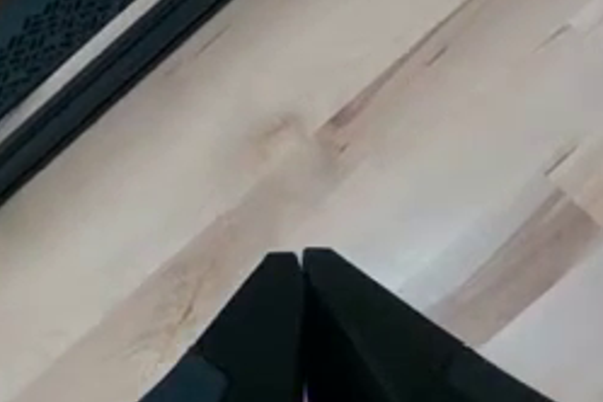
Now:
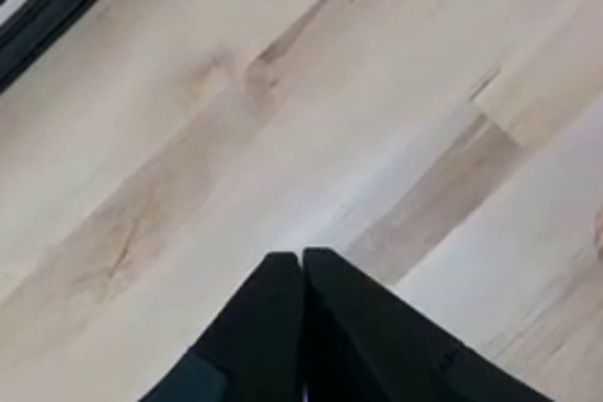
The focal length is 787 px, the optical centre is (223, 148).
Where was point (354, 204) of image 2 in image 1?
[426, 274]
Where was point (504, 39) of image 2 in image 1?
[584, 113]
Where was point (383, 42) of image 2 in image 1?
[458, 110]
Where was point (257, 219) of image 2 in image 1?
hidden
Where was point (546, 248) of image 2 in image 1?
out of view
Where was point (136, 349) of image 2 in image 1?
out of view
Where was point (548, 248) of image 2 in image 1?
out of view
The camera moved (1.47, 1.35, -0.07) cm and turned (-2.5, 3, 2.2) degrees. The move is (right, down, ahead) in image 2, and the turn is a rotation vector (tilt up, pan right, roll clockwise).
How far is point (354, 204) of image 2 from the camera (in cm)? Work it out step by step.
Same point in image 1: (426, 274)
Lens distortion: small
Corrected for the turn = (426, 274) rotated by (2.5, -3, -2.2) degrees = (385, 231)
Shift in x = 385 − 354 = 31 px
Pixels from centre = 385 − 223 = 162 px
Depth = (focal length × move right − pixels from centre × move ahead) / shift = (787 × 1.47 − 162 × (-0.07)) / 31 = (1156.89 − (-11.34)) / 31 = 1168.23 / 31 = 37.7 cm
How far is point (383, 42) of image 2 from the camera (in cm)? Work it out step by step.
Same point in image 1: (458, 110)
Lens distortion: small
Corrected for the turn = (458, 110) rotated by (2.5, -3, -2.2) degrees = (412, 68)
Shift in x = 412 − 383 = 29 px
Pixels from centre = 412 − 223 = 189 px
Depth = (focal length × move right − pixels from centre × move ahead) / shift = (787 × 1.47 − 189 × (-0.07)) / 29 = (1156.89 − (-13.23)) / 29 = 1170.12 / 29 = 40.3 cm
